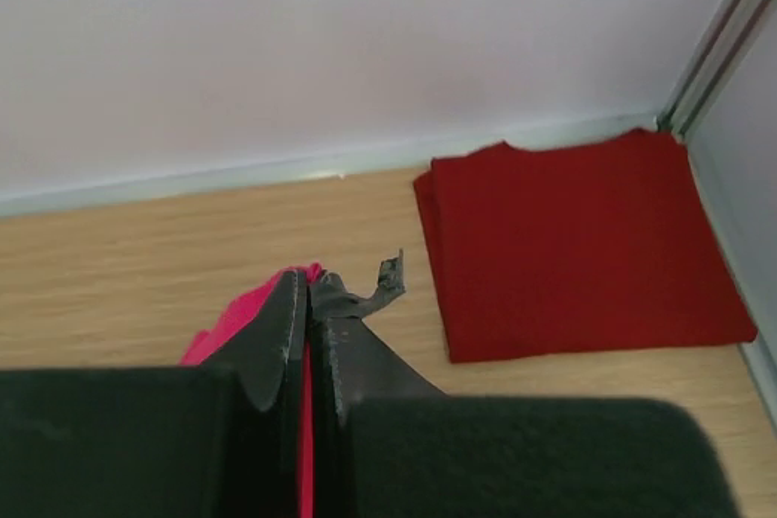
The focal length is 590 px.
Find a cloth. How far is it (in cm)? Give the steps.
Position in the image: (581, 247)
Edges: (430, 261), (712, 234)
Size in the image = sqrt((712 - 430)^2 + (261 - 234)^2) = 283 px
True size ≈ 26.2 cm
Depth = focal length * true size / size in the image = 590 * 26.2 / 283 = 54.6 cm
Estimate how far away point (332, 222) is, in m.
0.625
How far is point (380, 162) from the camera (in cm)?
65.3
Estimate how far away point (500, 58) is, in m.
0.562
